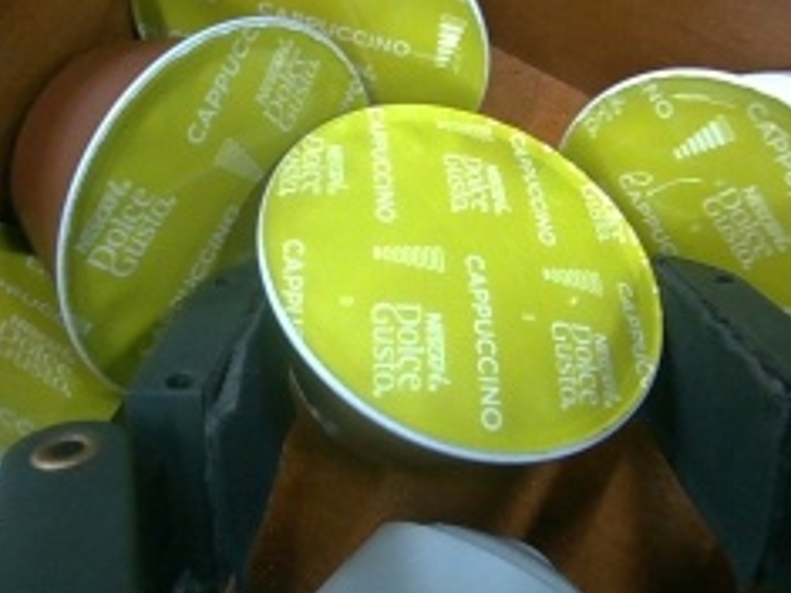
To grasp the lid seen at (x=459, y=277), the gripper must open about 0.047 meters.
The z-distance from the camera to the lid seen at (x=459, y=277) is 0.079 meters.
